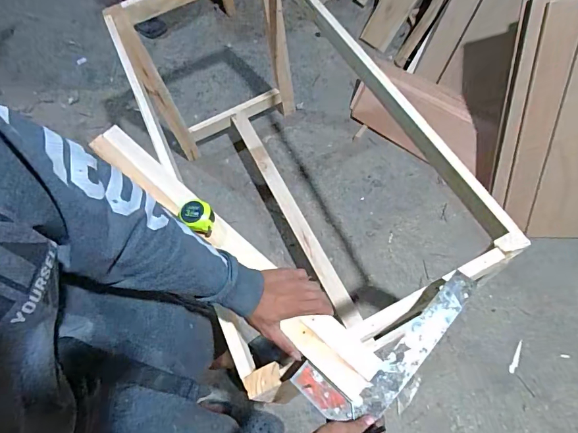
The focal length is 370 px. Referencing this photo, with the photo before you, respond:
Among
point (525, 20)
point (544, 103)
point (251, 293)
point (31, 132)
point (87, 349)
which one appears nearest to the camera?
point (31, 132)

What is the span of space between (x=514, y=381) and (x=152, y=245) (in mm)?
1342

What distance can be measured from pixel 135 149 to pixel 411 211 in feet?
3.66

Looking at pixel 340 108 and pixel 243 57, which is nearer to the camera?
pixel 340 108

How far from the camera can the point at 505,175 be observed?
1.52m

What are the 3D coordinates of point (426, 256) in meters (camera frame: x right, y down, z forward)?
(0.548, 0.159, 1.458)

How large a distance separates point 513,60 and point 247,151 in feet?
3.60

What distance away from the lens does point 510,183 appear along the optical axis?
4.985 feet

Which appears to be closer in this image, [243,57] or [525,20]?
[525,20]

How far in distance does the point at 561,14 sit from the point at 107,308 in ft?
4.80

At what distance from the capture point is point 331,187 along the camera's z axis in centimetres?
163.2

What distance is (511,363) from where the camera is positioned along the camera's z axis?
1.26m

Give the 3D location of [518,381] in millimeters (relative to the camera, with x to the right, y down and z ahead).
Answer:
(778, 559, 1233)

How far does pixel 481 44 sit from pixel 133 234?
1.56 m

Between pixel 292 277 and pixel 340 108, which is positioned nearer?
pixel 292 277

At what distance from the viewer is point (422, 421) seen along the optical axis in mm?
1188

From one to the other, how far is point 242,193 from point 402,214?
0.71 meters

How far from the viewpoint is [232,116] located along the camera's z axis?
1629 millimetres

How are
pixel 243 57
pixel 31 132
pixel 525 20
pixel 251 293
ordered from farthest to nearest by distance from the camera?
1. pixel 243 57
2. pixel 525 20
3. pixel 251 293
4. pixel 31 132

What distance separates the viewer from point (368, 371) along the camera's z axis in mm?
537

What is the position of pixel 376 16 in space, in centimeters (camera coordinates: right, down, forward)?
(45.3, -103.3, 189.4)

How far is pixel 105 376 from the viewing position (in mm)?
370

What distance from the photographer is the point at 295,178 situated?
1675 millimetres
